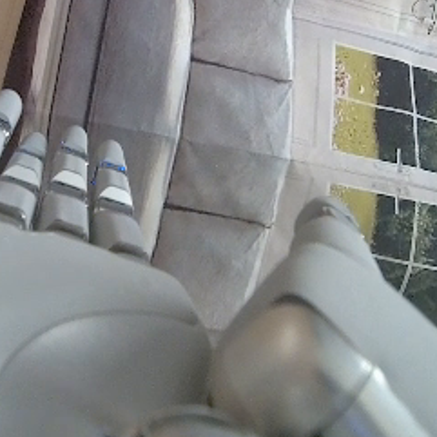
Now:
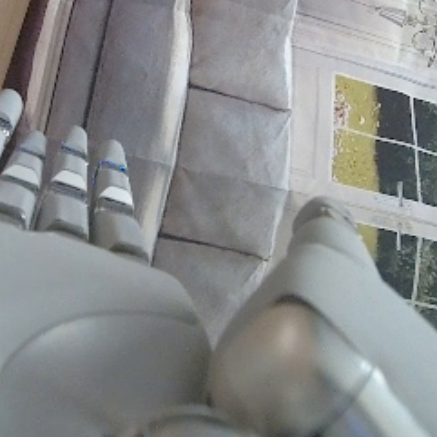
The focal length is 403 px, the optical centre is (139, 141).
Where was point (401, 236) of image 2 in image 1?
[400, 201]
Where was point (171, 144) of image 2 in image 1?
[175, 117]
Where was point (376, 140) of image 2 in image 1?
[375, 108]
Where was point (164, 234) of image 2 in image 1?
[169, 205]
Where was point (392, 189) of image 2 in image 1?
[391, 156]
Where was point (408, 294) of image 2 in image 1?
[407, 256]
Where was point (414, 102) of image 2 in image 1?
[413, 70]
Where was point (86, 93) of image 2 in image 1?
[90, 69]
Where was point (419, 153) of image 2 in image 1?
[418, 120]
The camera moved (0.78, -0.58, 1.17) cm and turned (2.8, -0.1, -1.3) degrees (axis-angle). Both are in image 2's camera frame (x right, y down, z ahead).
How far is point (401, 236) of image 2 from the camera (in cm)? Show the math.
Same point in image 1: (400, 201)
Lens distortion: small, but non-square pixels can throw off triangulation
Depth by eye ≈ 53.3 cm
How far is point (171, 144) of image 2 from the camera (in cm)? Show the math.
Same point in image 1: (175, 117)
Lens distortion: small
Without the rotation = (175, 117) rotated by (-2.8, 0.1, 1.3) degrees = (176, 138)
Parallax in y = 138 - 144 = -6 px, too small to triangulate
Depth by eye ≈ 52.0 cm
